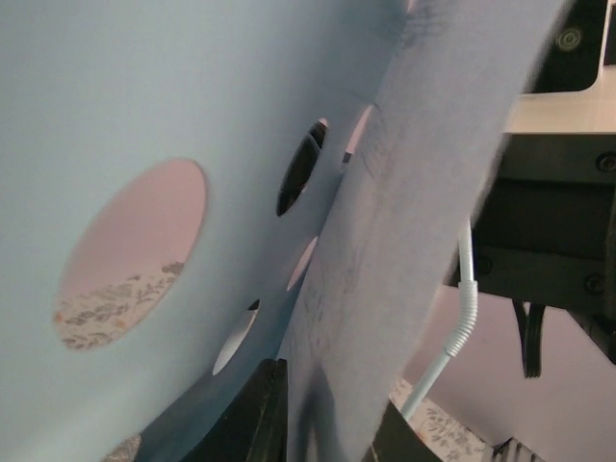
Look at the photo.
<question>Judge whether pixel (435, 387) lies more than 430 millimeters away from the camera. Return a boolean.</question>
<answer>True</answer>
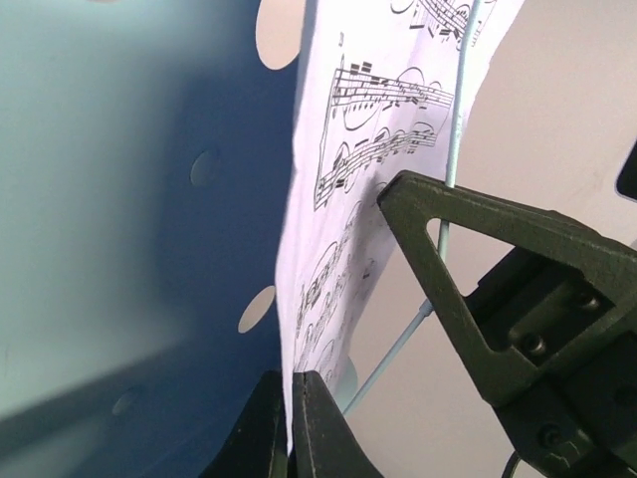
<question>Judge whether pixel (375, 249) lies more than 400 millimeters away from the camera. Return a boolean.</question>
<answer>False</answer>
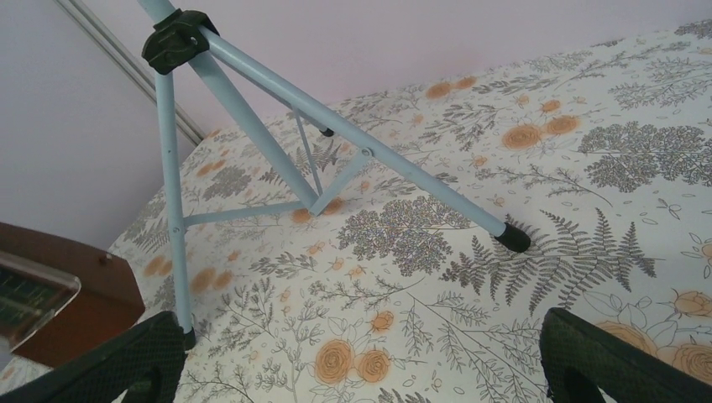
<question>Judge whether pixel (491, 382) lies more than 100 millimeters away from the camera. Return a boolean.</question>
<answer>True</answer>
